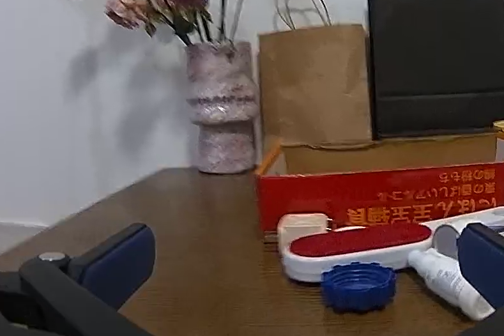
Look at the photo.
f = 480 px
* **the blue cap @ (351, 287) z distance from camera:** 31.0 cm
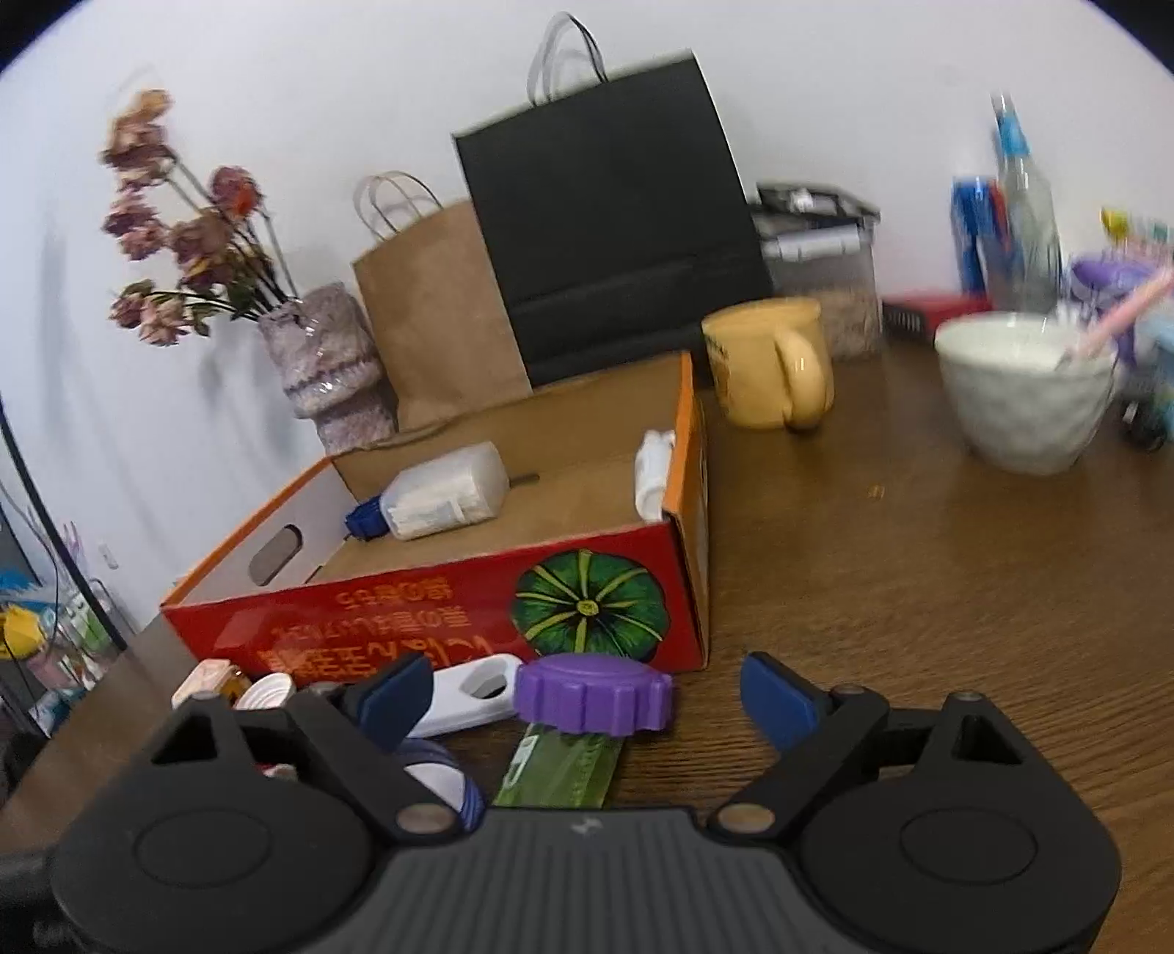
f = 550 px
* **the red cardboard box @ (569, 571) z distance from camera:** 18.8 cm
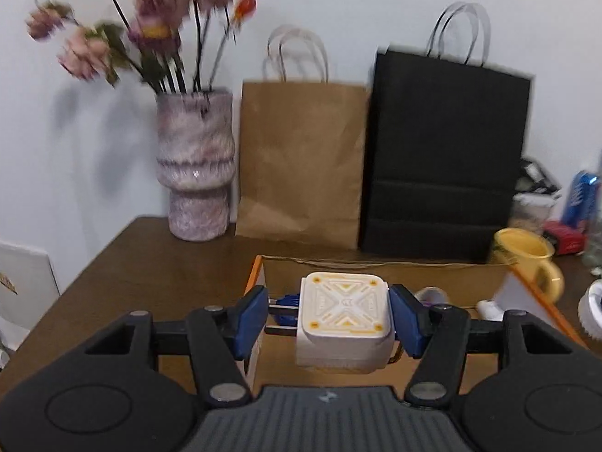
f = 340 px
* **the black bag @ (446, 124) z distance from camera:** 48.2 cm
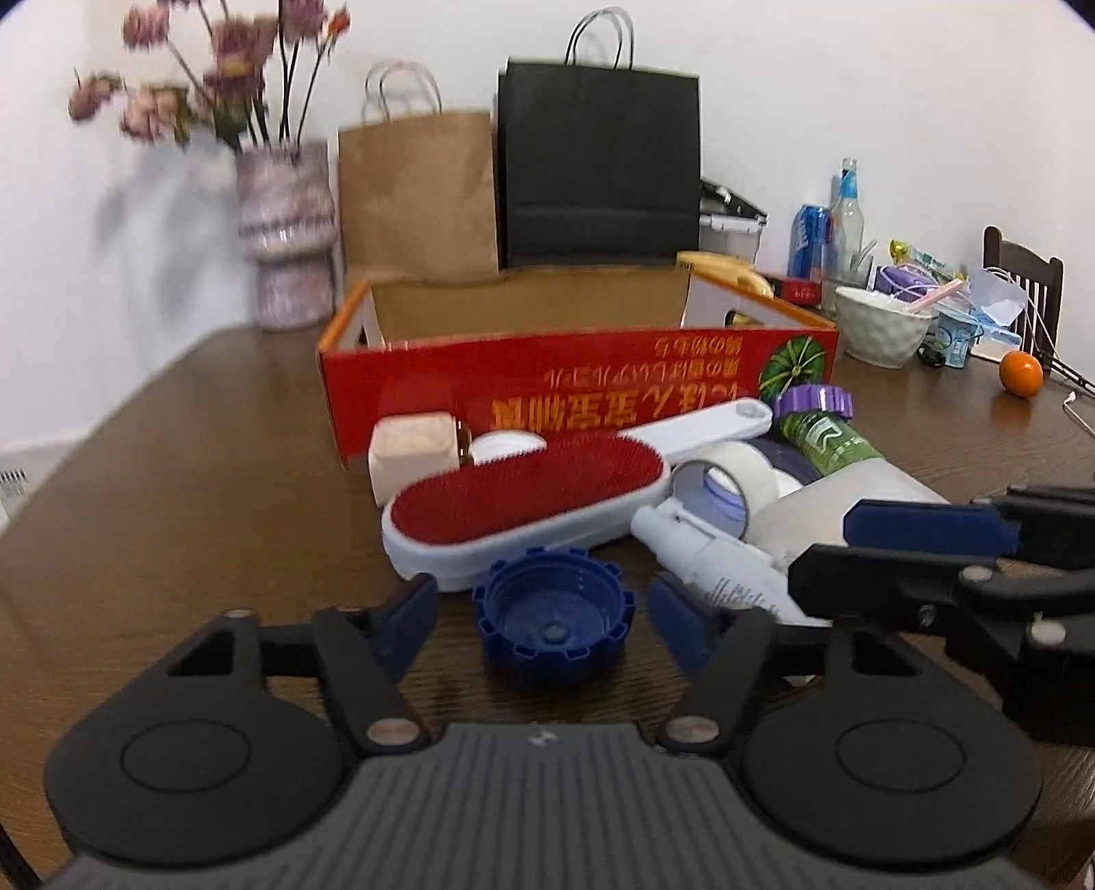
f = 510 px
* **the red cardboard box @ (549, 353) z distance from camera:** 26.4 cm
